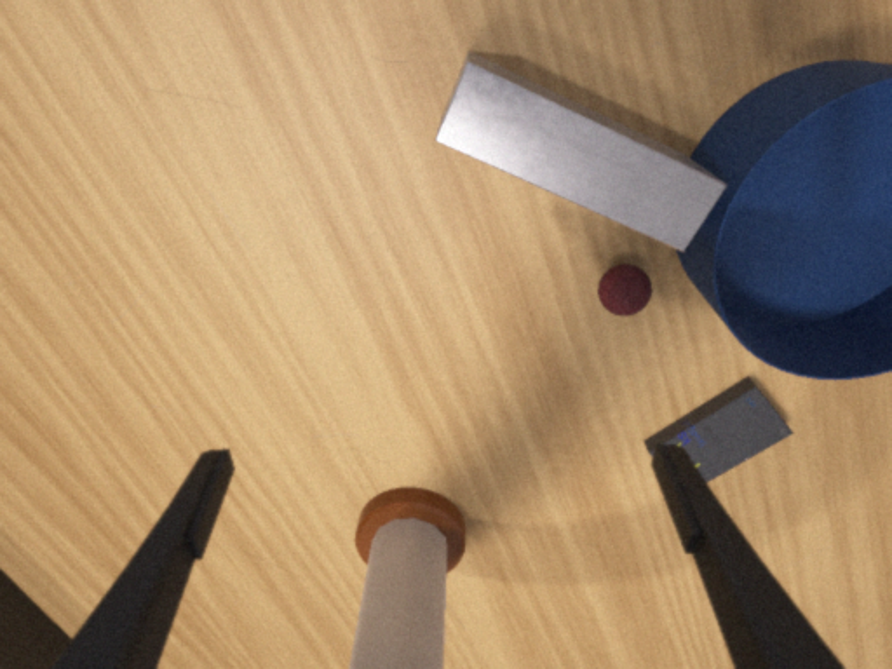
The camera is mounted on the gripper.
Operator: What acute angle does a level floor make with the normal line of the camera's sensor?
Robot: approx. 62°
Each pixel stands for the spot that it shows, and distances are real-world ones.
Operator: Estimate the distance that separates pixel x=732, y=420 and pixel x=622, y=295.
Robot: approx. 6 in
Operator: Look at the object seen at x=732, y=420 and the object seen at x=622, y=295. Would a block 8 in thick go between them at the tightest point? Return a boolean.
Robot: false
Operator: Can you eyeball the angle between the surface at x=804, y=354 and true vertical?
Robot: approx. 0°
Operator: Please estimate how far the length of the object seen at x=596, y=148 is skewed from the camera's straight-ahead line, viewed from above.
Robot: approx. 71°
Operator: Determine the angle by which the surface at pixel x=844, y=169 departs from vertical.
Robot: approx. 90°
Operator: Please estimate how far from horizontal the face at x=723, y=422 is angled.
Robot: approx. 0°
